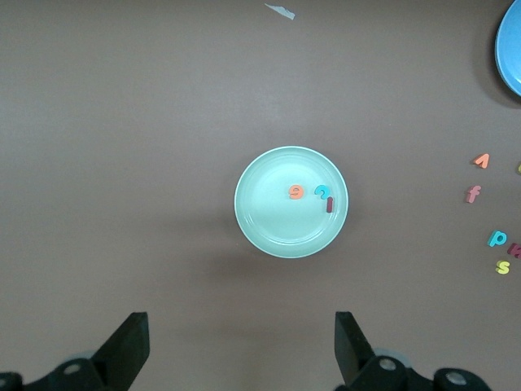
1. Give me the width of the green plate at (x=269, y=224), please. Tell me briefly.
The estimated width of the green plate at (x=269, y=224) is 197 mm.
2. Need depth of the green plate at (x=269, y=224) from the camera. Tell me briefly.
From the viewpoint of this photo, the green plate at (x=269, y=224) is 571 mm away.
